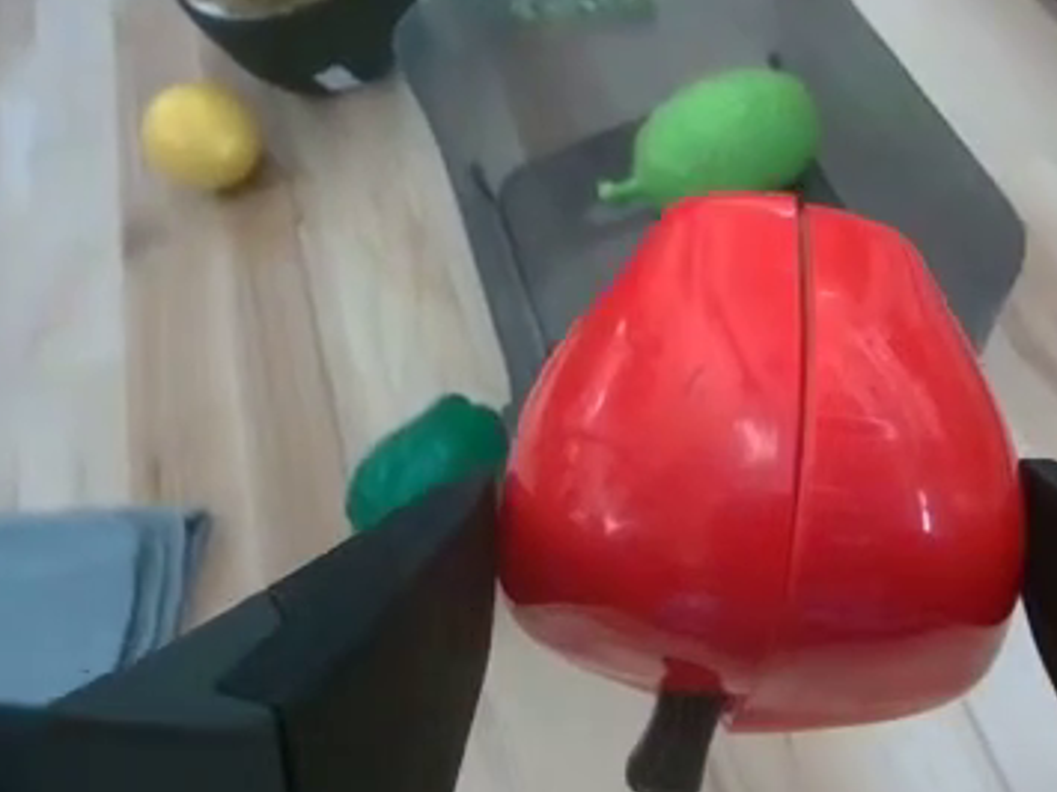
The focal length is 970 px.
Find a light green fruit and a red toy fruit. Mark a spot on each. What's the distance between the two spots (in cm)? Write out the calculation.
Light green fruit: pixel (730, 135), depth ≈ 32.0 cm
Red toy fruit: pixel (763, 510), depth ≈ 8.6 cm
Difference in the image plane ≈ 8.2 cm
Depth difference = 32.0 - 8.6 = 23.4 cm
Total distance = √(difference in the image plane² + depth difference²) = √(8.2² + 23.4²) = 24.8 cm
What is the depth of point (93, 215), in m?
0.424
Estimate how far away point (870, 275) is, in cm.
10.0
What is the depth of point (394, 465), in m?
0.273
